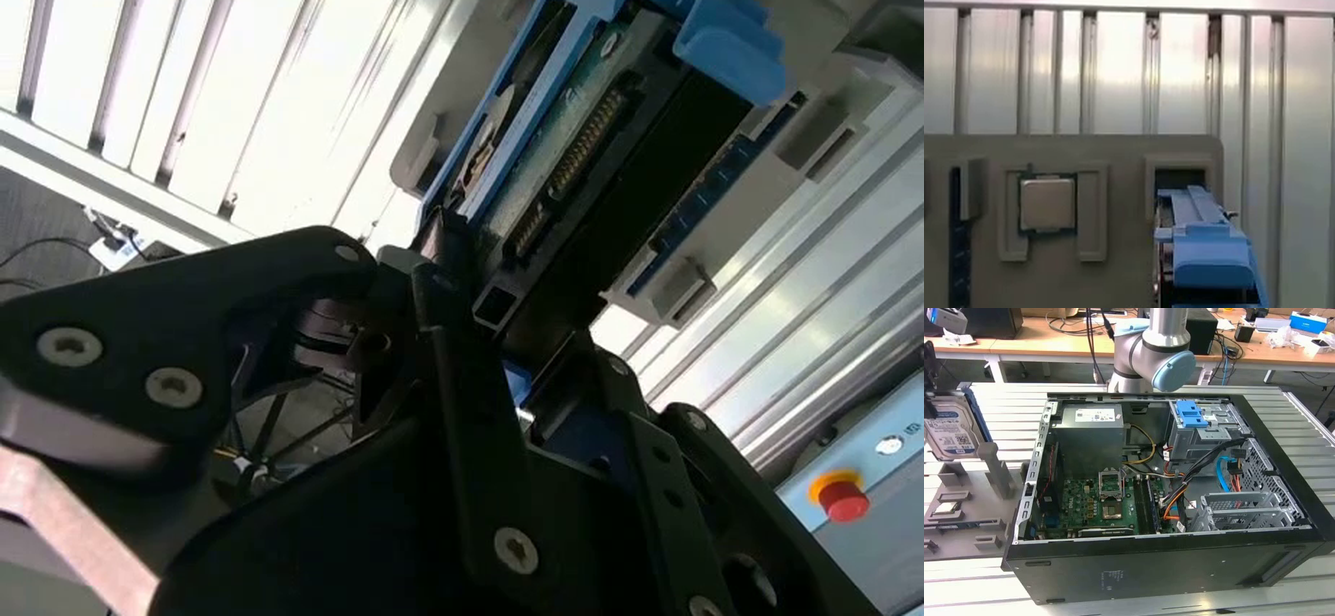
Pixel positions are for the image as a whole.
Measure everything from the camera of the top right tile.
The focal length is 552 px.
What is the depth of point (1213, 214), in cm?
16.2
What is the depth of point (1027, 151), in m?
0.334
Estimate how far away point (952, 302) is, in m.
0.311
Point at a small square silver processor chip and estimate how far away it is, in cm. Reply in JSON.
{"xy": [1047, 201], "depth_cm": 32.6}
